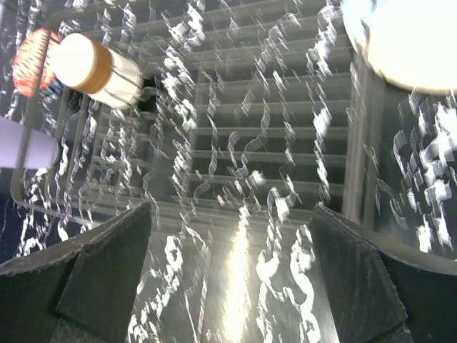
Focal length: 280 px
How far is the dish rack at pixel (x=102, y=182) in front of your fingers, counting only the gripper's forward direction? Tell me briefly. Answer: Roughly 0.194 metres ahead of the tips.
How much left-right adjustment before the fingers are lined up with the dish rack at pixel (x=102, y=182)? Tell me briefly. Answer: Roughly 0.202 metres to the left.
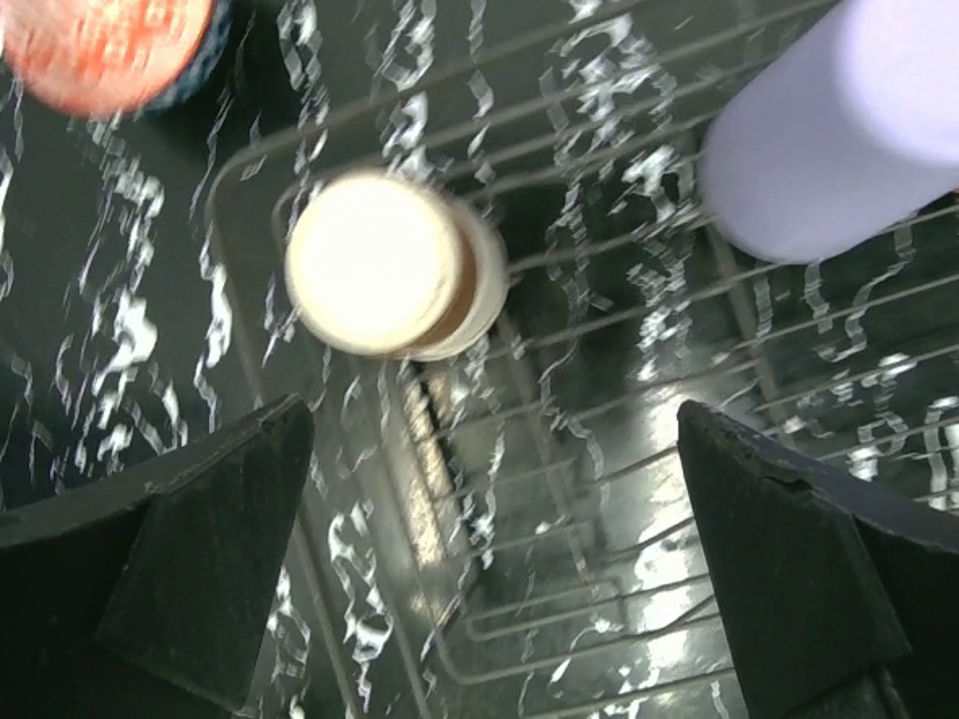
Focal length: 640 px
How far is the mottled red-orange bowl at pixel (x=103, y=20) in front of your fingers, counting only the gripper's forward direction? Tell me briefly. Answer: Roughly 0.270 metres ahead of the tips.
How much left-right adjustment before the fingers are lined up with the mottled red-orange bowl at pixel (x=103, y=20)? Tell me briefly. Answer: Roughly 0.219 metres to the left.
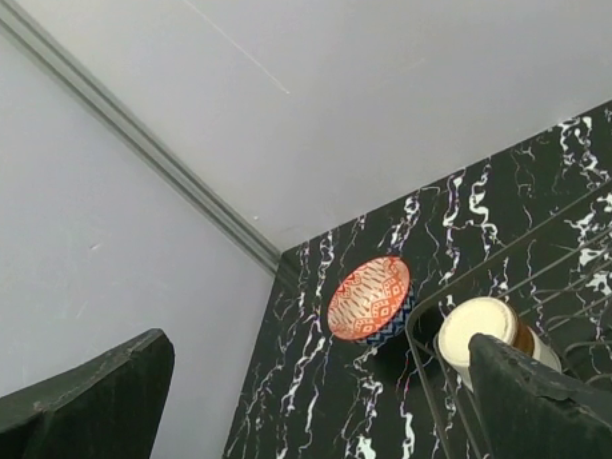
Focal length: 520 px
How far is the rack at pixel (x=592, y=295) in front of your fingers, counting only the gripper's forward direction? Tell me briefly. Answer: Roughly 0.220 metres ahead of the tips.
How much left-right adjustment before the fingers are lined up with the rack? Tell me briefly. Answer: Roughly 0.252 metres to the right.
